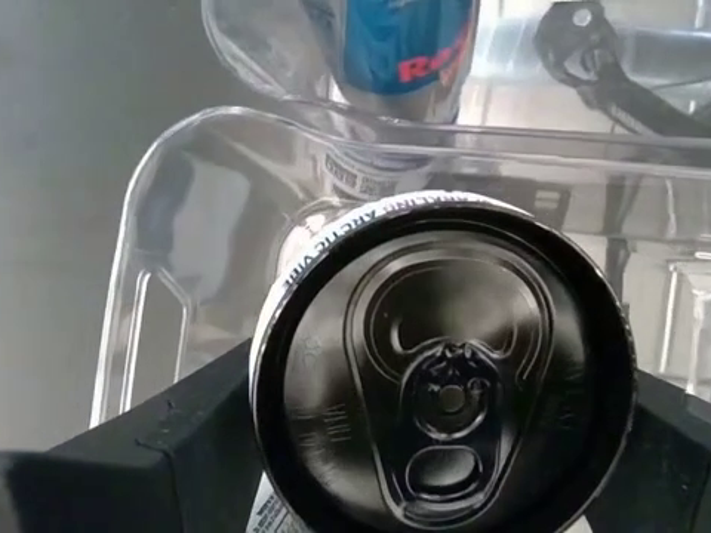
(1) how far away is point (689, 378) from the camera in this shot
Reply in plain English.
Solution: Maybe 7.9 inches.
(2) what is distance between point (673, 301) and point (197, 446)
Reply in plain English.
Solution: I get 8.3 inches.
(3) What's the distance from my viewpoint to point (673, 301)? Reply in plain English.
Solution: Roughly 8.0 inches.
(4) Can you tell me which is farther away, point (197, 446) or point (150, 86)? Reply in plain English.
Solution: Point (150, 86) is more distant.
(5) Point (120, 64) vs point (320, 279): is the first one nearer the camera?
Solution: No
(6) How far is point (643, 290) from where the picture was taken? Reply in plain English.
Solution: Point (643, 290) sits about 8.1 inches away.
